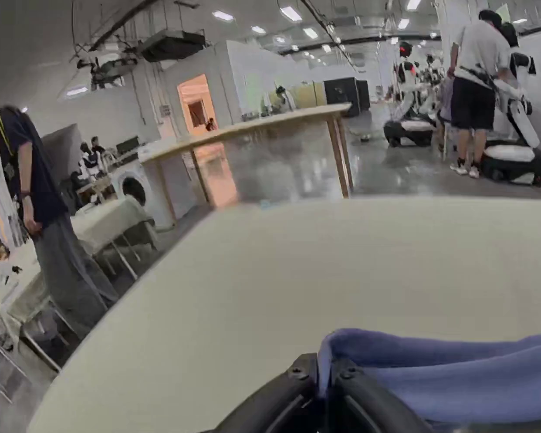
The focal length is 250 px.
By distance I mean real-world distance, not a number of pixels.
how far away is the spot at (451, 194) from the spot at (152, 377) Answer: About 2.11 meters apart.
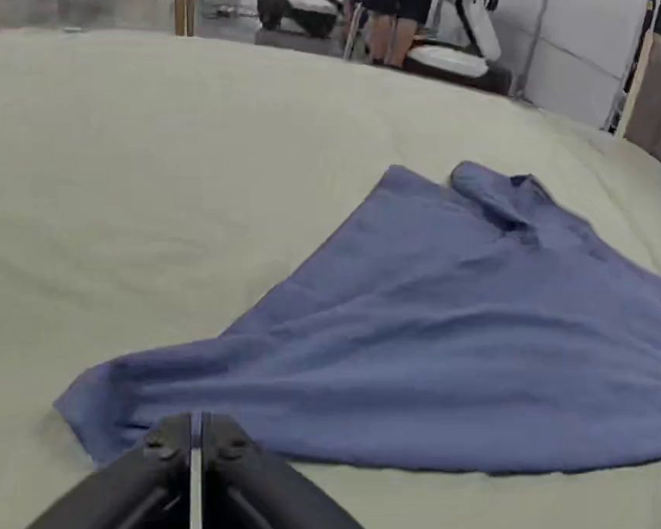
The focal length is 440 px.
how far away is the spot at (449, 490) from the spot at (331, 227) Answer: About 0.26 meters apart.
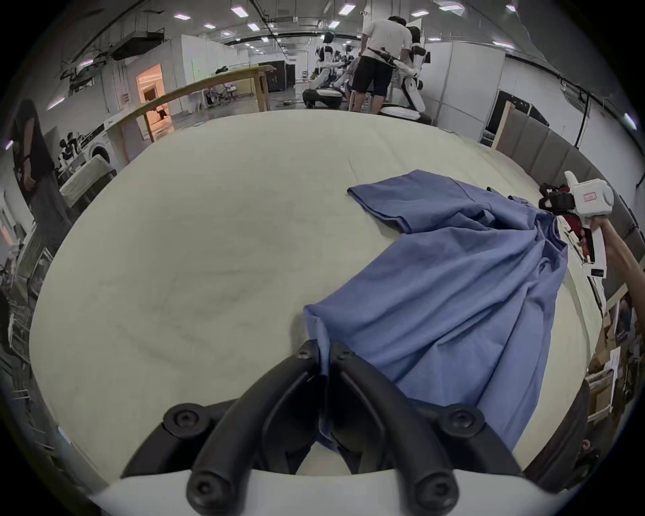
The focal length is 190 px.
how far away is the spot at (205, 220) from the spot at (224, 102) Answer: About 6.68 meters apart.
